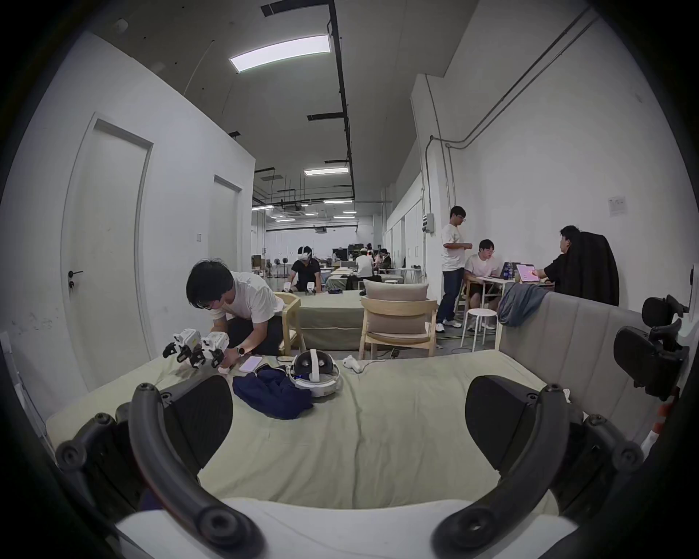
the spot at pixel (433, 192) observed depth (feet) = 11.9
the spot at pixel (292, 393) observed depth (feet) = 2.0
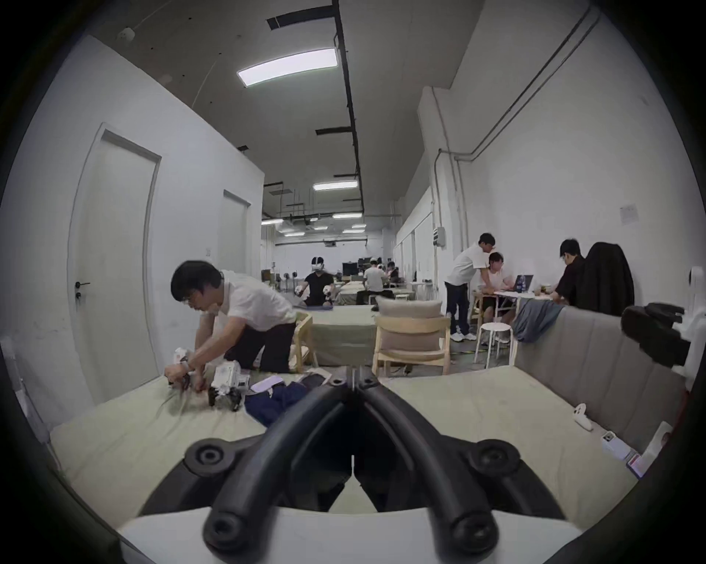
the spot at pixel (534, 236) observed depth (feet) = 6.3
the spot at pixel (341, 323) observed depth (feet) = 6.7
